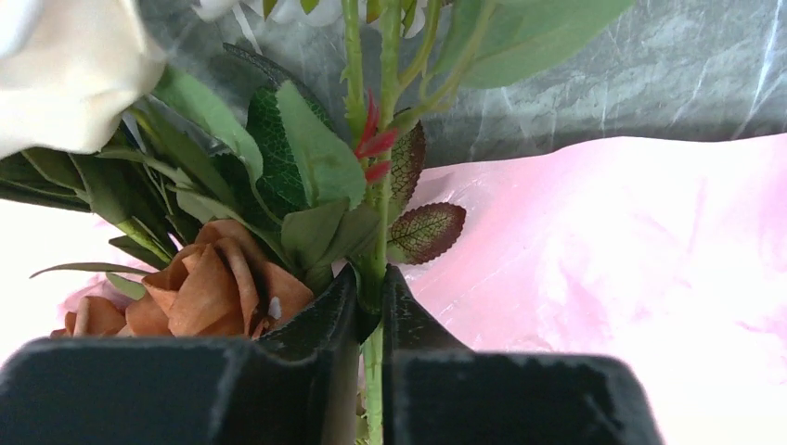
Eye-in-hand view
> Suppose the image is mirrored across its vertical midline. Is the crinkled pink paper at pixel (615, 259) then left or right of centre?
left
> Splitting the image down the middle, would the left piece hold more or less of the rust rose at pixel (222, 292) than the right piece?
more
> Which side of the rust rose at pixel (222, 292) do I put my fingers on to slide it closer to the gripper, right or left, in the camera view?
left
